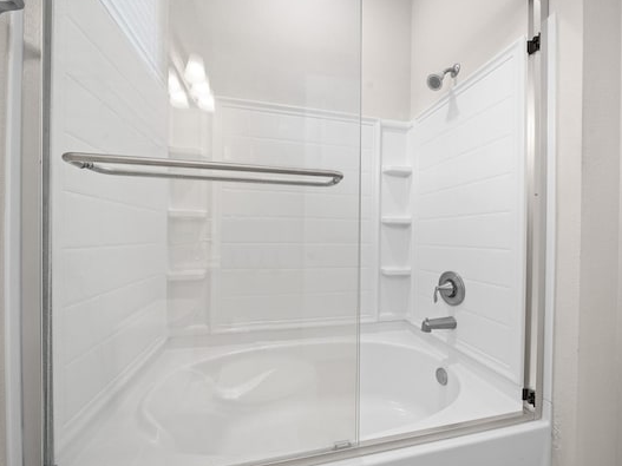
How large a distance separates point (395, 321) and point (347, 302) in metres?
0.98

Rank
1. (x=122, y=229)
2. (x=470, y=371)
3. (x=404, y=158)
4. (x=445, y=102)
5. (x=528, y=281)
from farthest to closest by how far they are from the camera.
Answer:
(x=404, y=158)
(x=445, y=102)
(x=470, y=371)
(x=528, y=281)
(x=122, y=229)

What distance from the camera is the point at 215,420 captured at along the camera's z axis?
886 mm

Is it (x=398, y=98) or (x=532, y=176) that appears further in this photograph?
(x=398, y=98)

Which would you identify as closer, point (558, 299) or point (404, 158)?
point (558, 299)

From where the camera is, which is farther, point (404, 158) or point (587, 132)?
point (404, 158)

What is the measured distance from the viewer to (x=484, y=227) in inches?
50.2

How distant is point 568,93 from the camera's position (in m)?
0.93

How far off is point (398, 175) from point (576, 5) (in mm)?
1021

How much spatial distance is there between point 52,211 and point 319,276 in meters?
0.69

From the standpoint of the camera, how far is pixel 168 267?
93 centimetres

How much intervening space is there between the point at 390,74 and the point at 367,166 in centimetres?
62

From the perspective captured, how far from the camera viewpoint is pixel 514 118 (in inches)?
44.4

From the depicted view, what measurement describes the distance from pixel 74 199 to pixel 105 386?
1.62ft

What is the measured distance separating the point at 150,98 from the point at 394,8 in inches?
67.2

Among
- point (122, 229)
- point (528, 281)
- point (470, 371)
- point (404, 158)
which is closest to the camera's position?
point (122, 229)

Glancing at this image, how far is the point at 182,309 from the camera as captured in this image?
36.2 inches

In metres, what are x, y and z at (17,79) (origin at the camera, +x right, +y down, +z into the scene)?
(-0.62, -0.32, 0.68)

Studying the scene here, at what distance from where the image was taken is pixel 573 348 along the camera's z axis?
0.90m

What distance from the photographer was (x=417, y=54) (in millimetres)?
1835

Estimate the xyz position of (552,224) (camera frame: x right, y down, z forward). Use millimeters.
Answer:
(801, -27, 969)

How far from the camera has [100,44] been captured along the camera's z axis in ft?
2.82

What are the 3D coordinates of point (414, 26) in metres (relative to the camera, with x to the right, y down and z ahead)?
(0.64, -1.27, 1.87)
